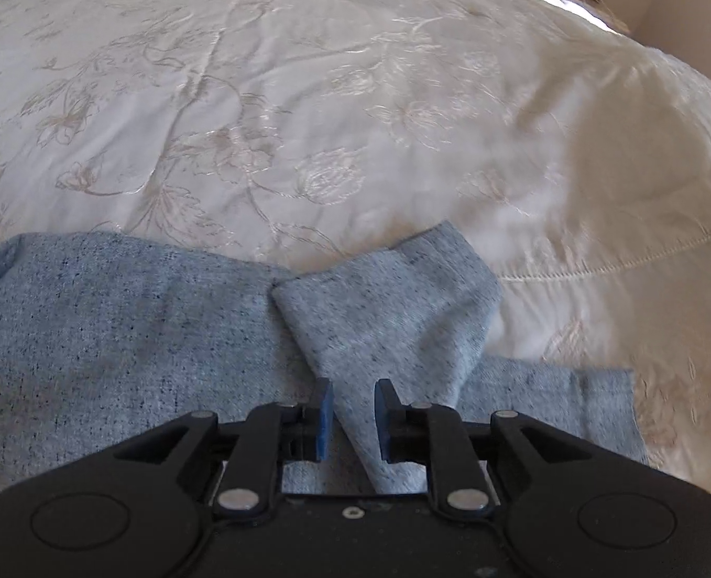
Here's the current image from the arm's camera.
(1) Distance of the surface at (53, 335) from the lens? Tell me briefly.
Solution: The camera is separated from the surface at (53, 335) by 16.3 centimetres.
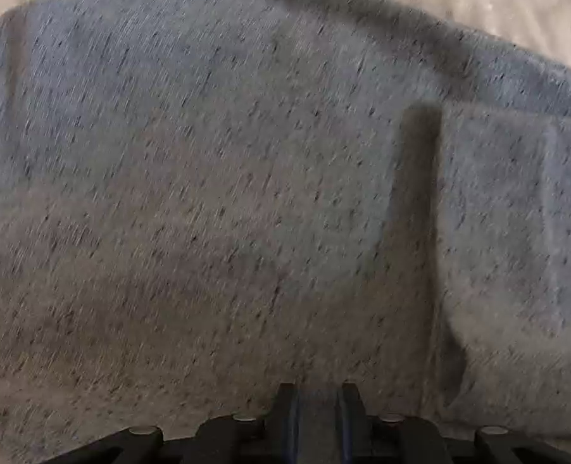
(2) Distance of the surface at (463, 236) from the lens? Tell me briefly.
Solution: The camera is separated from the surface at (463, 236) by 16.5 centimetres.
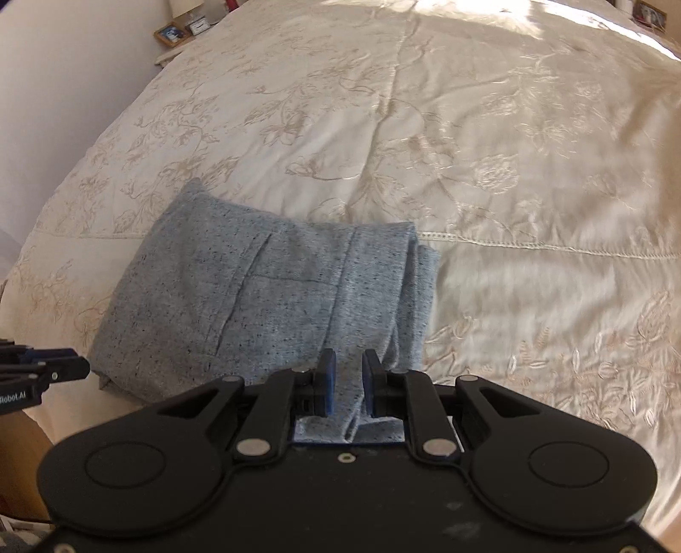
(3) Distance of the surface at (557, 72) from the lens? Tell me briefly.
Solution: The camera is separated from the surface at (557, 72) by 33.1 centimetres.
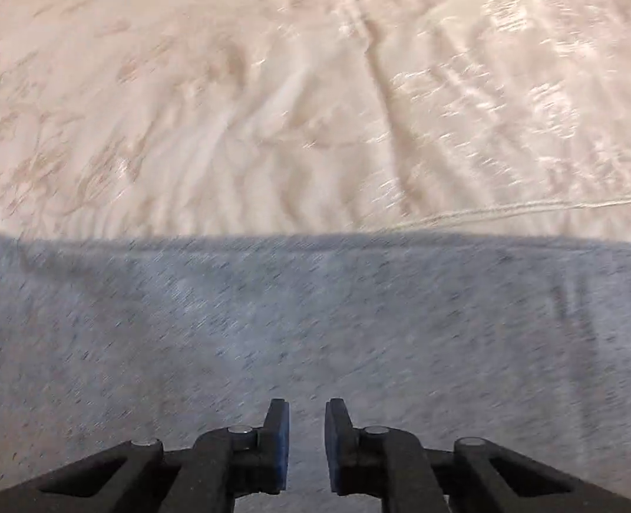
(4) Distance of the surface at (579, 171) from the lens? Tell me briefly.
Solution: The camera is separated from the surface at (579, 171) by 24.5 centimetres.
